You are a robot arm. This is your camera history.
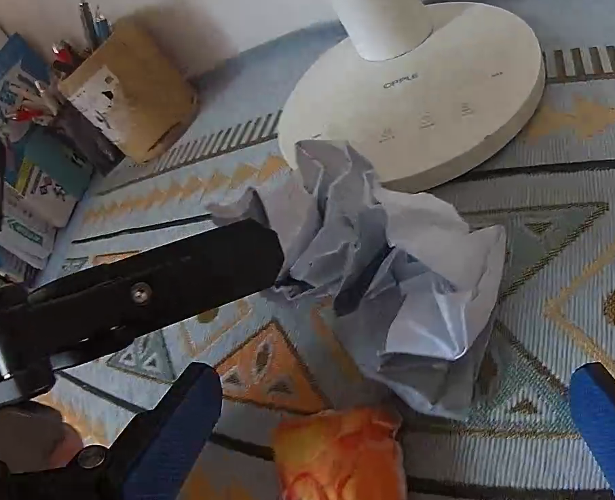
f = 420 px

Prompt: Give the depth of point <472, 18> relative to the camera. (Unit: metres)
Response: Approximately 0.203m

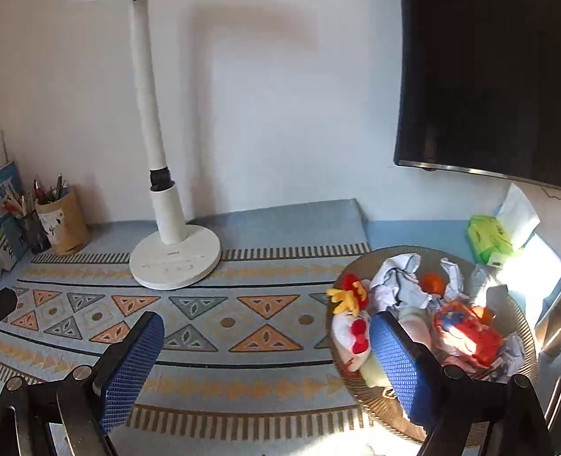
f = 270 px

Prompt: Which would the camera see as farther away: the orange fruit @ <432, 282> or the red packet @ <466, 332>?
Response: The orange fruit

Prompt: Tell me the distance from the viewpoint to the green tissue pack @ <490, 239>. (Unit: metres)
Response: Approximately 0.384m

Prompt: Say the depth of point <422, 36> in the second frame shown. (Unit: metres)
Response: Approximately 0.261m

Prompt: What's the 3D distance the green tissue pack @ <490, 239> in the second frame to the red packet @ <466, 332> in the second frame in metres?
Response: Approximately 0.268m

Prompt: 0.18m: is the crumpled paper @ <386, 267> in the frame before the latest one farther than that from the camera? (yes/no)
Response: No

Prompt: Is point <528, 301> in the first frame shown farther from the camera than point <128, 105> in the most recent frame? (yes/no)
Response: No

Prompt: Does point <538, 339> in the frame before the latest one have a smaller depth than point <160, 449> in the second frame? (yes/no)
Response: Yes

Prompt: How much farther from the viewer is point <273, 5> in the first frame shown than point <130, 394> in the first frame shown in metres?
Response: Approximately 0.073m

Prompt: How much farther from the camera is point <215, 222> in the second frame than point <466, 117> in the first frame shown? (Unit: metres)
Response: 0.330m

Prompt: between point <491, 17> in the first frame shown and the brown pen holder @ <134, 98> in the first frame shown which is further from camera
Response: The brown pen holder @ <134, 98> in the first frame shown

